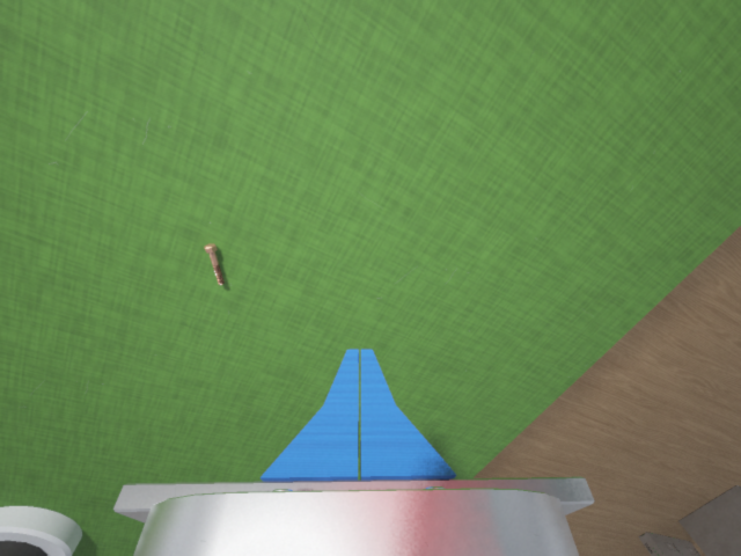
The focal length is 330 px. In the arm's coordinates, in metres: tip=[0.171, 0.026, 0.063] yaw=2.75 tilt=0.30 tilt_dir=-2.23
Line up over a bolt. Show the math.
Bolt: pixel (214, 262)
Spot straight below the gripper: (346, 240)
Gap right in the picture ~ -0.084 m
Gap up in the picture ~ -0.011 m
Picture right, in the arm's axes = (cos(yaw), sin(yaw)) = (cos(2.75), sin(2.75)) = (-0.924, 0.382)
Picture up, in the arm's axes = (-sin(yaw), cos(yaw)) = (-0.382, -0.924)
Move = gap right * picture right + gap up * picture up = -0.084 * (-0.924, 0.382) + (-0.011) * (-0.382, -0.924) = (0.082, -0.022) m
Target = tip + move = (0.171, 0.026) + (0.082, -0.022) = (0.253, 0.004) m
Distance to move = sqrt(0.082**2 + (-0.022)**2) = 0.085 m
Already lined up (within 0.02 m)? 0.085 >= 0.02, so no
